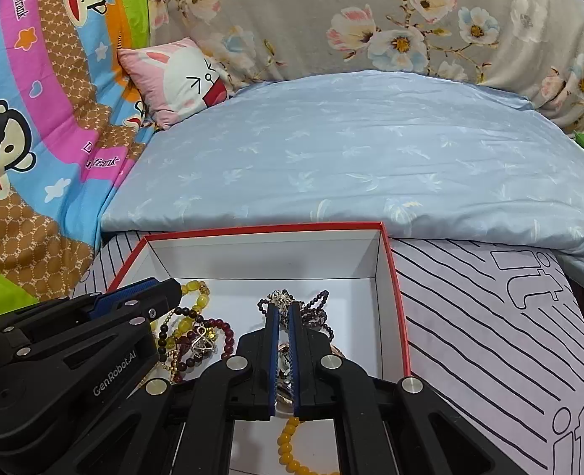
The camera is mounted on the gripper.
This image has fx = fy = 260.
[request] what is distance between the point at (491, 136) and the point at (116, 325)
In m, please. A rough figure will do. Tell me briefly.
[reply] Around 0.62 m.
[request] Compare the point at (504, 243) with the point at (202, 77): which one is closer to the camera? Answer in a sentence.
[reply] The closer one is the point at (504, 243).
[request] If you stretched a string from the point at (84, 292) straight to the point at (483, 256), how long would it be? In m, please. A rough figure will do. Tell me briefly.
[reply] Around 0.50 m.
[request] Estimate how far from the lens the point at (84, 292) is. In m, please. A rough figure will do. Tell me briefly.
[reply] 0.27 m from the camera.
